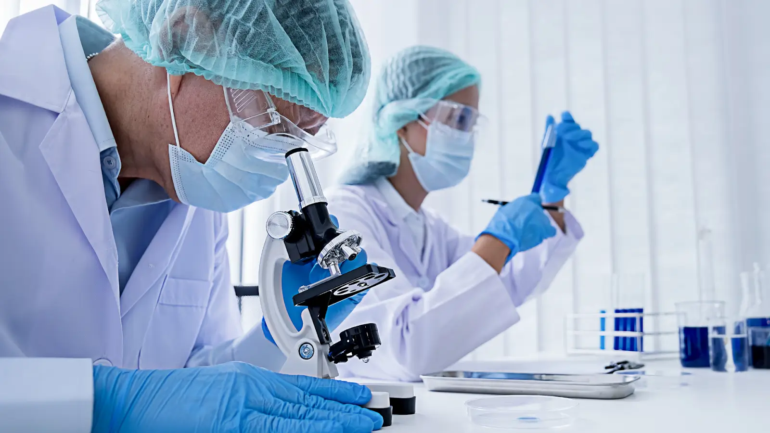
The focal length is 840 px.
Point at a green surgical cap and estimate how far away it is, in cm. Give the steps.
Pixel: (404, 106)
Endpoints: (347, 183), (444, 50)
Span in the image = √((444 − 347)² + (183 − 50)²) = 165 px
Real span ≈ 28.5 cm
Distance from the camera = focal length × real span ÷ span in the image = 840 × 28.5 ÷ 165 = 145.1 cm
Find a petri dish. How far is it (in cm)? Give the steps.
Pixel: (522, 411)
Endpoints: (468, 411), (576, 412)
Span in the image = √((576 − 468)² + (412 − 411)²) = 108 px
Real span ≈ 9.1 cm
Distance from the camera = focal length × real span ÷ span in the image = 840 × 9.1 ÷ 108 = 70.8 cm
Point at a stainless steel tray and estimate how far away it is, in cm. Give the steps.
Pixel: (533, 384)
Endpoints: (423, 380), (633, 387)
Span in the image = √((633 − 423)² + (387 − 380)²) = 210 px
Real span ≈ 20.9 cm
Distance from the camera = focal length × real span ÷ span in the image = 840 × 20.9 ÷ 210 = 83.6 cm
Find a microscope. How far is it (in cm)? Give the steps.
Pixel: (322, 293)
Endpoints: (299, 148), (327, 376)
Span in the image = √((327 − 299)² + (376 − 148)²) = 230 px
Real span ≈ 20.3 cm
Distance from the camera = focal length × real span ÷ span in the image = 840 × 20.3 ÷ 230 = 74.1 cm
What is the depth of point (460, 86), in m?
1.470
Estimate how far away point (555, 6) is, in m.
1.970
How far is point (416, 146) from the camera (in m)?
1.460
